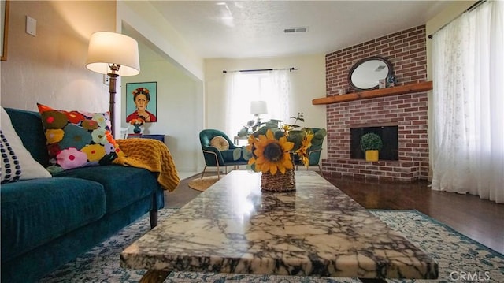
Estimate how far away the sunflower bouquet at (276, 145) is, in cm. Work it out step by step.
Edges: (246, 145), (311, 145)
Physical size ≈ 24.6 cm
Apparent size = 311 - 246 = 65 px
Focal length ≈ 240 px
Depth = focal length × physical size / apparent size = 240 × 24.6 / 65 = 90.8 cm
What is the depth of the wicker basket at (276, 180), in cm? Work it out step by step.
Edges: (261, 183), (295, 180)
Physical size ≈ 14.4 cm
Apparent size = √((295 - 261)² + (183 - 180)²) = 34 px
Depth = focal length × physical size / apparent size = 240 × 14.4 / 34 = 101.6 cm
